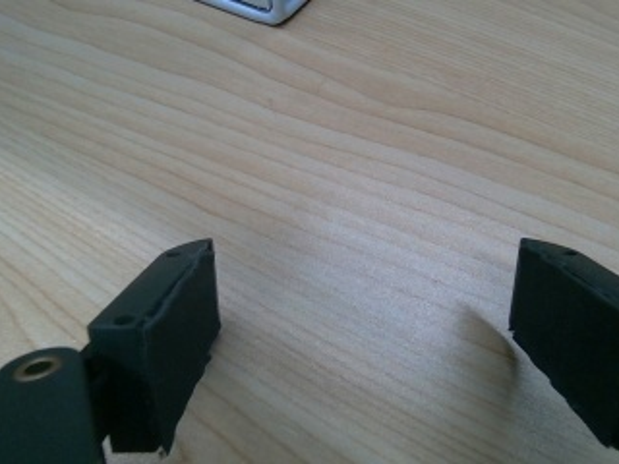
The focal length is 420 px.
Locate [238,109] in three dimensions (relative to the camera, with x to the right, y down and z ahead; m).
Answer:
(-0.025, -0.044, 0.151)

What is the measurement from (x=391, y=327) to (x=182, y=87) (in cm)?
11.3

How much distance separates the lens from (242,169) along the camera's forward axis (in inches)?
5.38

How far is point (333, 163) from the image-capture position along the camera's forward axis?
0.456 feet

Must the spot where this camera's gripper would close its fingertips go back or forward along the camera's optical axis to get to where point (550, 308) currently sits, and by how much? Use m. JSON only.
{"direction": "back", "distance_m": 0.035}

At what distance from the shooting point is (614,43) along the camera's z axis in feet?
0.581

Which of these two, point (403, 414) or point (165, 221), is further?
point (165, 221)

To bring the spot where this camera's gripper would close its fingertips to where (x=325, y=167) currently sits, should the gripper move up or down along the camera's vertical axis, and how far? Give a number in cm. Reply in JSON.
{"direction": "up", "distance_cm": 2.8}

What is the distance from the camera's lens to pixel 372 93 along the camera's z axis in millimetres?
156

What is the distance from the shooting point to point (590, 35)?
18.0cm

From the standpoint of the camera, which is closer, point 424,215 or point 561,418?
point 561,418

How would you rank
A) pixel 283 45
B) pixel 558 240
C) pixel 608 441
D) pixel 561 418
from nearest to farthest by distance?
pixel 608 441 → pixel 561 418 → pixel 558 240 → pixel 283 45

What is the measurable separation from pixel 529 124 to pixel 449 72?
37 mm

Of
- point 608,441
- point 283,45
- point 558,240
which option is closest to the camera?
point 608,441

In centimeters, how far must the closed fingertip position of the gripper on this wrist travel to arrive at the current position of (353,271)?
0.9

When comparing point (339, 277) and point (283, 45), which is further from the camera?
point (283, 45)

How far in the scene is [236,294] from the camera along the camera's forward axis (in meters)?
0.115

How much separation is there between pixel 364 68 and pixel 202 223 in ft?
0.294

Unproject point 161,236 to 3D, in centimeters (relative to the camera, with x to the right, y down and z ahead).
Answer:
(-4.3, 0.1, 12.3)

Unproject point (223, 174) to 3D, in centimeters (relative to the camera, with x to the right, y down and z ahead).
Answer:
(-2.7, -1.8, 13.5)

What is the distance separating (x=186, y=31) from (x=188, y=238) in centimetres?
9.8

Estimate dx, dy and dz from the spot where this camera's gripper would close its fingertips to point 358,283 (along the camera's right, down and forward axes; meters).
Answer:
(0.000, 0.008, 0.005)

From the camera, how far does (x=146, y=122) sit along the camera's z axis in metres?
0.146

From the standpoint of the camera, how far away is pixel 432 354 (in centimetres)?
10.7

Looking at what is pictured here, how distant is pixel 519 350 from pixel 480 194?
0.166 ft

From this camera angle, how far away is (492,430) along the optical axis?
0.323 feet
